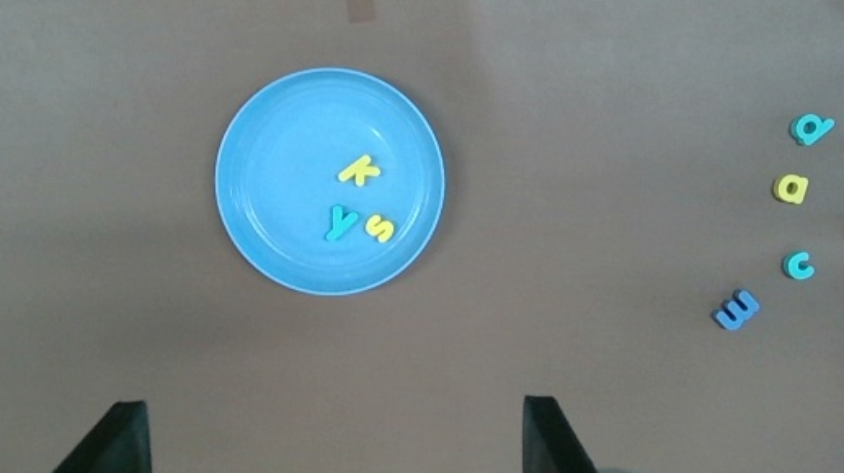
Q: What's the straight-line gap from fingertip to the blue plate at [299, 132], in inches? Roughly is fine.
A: ~16 in
